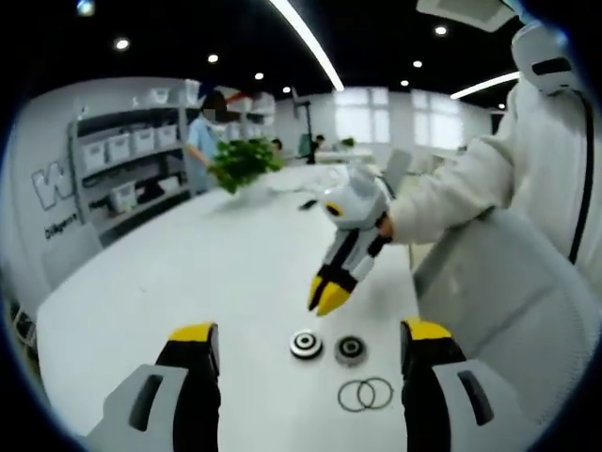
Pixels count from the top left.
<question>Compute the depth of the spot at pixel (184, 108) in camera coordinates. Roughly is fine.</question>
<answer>1.82 metres</answer>
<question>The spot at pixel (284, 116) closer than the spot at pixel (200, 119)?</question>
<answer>no</answer>
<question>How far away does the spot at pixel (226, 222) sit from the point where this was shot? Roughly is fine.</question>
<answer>0.71 metres</answer>
